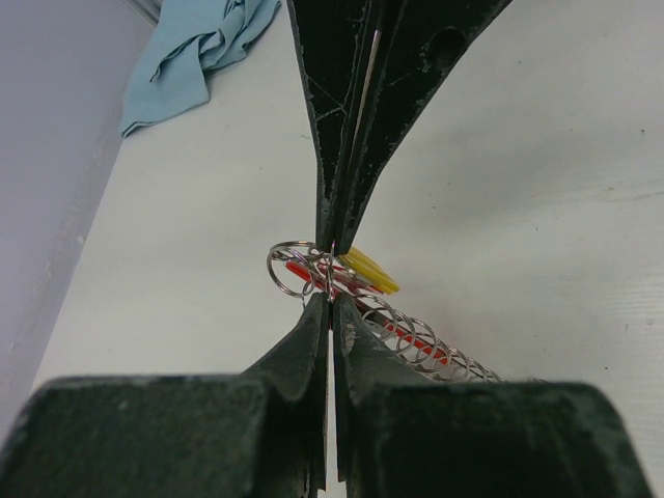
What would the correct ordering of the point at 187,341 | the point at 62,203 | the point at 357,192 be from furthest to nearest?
the point at 62,203 → the point at 187,341 → the point at 357,192

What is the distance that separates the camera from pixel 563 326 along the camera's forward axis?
0.22 m

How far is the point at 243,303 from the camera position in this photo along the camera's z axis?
36.1cm

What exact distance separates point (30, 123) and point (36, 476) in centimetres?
70.2

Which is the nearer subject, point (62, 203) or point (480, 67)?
point (480, 67)

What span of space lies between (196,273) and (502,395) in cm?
41.3

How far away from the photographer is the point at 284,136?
1.385 ft

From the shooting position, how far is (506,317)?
0.24m

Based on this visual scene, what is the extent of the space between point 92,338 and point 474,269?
442 millimetres

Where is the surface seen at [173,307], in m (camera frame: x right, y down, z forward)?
(-0.168, 0.061, 0.413)

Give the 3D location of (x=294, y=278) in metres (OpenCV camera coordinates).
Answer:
(-0.037, 0.025, 0.341)

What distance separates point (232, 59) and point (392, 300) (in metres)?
0.42

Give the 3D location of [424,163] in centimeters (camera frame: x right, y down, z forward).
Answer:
(6.7, -6.6, 31.4)

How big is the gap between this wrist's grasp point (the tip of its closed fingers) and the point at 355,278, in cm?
1.5

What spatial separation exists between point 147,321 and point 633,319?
42.0 centimetres

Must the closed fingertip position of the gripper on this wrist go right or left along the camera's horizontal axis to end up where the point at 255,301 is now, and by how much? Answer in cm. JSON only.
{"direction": "left", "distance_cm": 7.0}

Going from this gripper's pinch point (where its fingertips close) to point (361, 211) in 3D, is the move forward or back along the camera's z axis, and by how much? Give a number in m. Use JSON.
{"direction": "back", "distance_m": 0.023}

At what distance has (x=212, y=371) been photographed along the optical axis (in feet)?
1.15

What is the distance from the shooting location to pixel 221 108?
0.52 meters

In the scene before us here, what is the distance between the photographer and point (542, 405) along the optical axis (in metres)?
0.03

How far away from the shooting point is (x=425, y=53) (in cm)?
8.8

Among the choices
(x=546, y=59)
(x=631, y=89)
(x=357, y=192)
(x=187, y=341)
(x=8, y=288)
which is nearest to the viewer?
(x=357, y=192)

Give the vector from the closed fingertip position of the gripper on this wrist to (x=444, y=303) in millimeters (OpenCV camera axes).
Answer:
(71, 17, 114)

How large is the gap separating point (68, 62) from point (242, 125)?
363 mm

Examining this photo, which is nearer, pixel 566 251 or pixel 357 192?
pixel 357 192

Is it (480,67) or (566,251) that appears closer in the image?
(566,251)

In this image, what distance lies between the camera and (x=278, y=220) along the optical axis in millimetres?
378
